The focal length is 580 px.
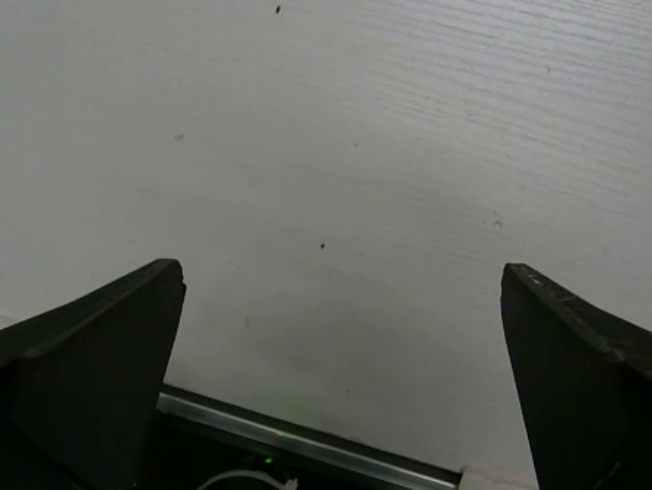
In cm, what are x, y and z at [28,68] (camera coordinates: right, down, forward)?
(-16.1, -9.6, 31.3)

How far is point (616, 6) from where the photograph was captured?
0.836 feet

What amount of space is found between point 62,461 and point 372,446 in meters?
0.24

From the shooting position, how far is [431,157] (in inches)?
11.10

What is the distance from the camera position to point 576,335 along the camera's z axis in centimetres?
9.6

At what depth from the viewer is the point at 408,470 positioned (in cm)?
31.0

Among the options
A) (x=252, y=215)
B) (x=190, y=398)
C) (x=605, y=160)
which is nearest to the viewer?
(x=605, y=160)

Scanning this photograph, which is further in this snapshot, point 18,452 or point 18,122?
point 18,122

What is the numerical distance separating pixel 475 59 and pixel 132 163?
0.613 feet

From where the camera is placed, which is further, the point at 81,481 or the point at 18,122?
the point at 18,122

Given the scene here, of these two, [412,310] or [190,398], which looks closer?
[412,310]

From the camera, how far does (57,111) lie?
1.030ft

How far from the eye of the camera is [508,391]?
29.5 cm

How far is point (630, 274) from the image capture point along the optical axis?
27.4 centimetres

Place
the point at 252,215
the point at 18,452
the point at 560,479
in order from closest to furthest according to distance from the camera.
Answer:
the point at 18,452 < the point at 560,479 < the point at 252,215

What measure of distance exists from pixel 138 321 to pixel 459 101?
0.20 m

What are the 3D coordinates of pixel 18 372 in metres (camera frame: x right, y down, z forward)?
(-0.043, 0.018, 0.084)

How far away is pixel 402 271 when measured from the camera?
11.59 inches

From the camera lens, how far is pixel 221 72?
0.29 metres

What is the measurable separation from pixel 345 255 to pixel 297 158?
55 mm

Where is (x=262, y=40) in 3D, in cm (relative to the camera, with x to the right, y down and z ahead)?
(-3.2, -10.4, 28.7)

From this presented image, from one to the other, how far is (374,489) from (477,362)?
0.09 m
